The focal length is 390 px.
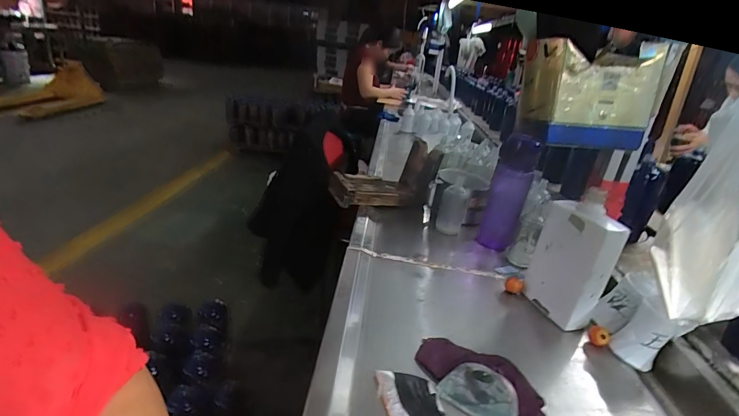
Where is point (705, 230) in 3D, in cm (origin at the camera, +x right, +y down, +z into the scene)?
(32.6, 2.2, 37.9)

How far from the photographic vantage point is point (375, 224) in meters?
0.885

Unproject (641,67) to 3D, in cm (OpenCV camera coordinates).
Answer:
(35.7, -18.5, 51.4)

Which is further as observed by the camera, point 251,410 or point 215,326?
point 215,326

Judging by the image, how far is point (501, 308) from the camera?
0.645 meters

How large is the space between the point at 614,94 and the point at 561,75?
0.074 m

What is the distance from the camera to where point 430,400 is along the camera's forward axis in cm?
42.3

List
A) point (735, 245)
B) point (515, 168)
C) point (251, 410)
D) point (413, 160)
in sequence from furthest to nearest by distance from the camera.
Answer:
1. point (413, 160)
2. point (251, 410)
3. point (515, 168)
4. point (735, 245)

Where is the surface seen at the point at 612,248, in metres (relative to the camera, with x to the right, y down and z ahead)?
(0.337, 0.056, 0.542)

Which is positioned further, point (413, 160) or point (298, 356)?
point (298, 356)

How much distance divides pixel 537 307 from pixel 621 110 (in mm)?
318

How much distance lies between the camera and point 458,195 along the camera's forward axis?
0.830 meters

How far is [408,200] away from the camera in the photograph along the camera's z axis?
950mm

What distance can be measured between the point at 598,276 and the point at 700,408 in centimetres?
18.3

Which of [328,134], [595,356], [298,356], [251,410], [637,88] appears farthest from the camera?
[328,134]

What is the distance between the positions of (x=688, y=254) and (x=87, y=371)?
20.70 inches

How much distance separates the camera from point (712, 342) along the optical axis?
56.2 cm

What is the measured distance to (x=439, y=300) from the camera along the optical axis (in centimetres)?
66.1

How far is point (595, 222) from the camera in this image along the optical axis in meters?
0.552

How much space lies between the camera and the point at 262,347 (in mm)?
1228

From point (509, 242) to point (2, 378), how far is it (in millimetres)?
762

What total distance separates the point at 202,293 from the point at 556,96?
1.749 meters
